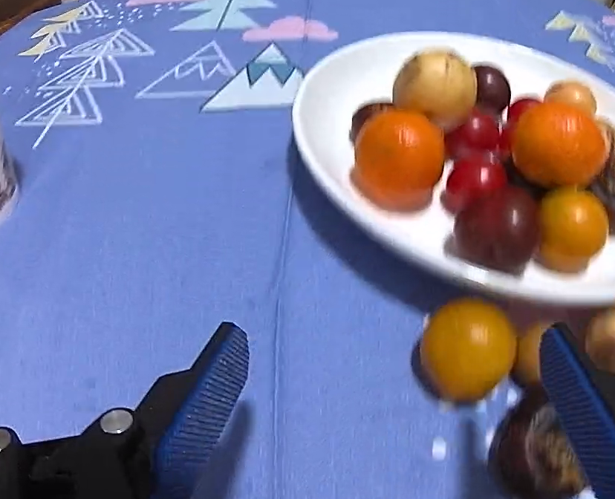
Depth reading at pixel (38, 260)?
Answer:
0.219 m.
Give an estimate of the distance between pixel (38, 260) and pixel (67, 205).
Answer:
roughly 0.042 m
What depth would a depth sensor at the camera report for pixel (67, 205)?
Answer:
Roughly 0.246 m from the viewpoint.
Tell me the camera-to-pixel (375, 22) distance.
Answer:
The depth is 0.407 m.
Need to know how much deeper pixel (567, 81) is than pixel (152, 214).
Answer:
Depth difference is 0.038 m.
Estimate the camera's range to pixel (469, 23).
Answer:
Looks like 0.423 m.
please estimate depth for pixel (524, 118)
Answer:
Pixel (524, 118) sits about 0.192 m away.
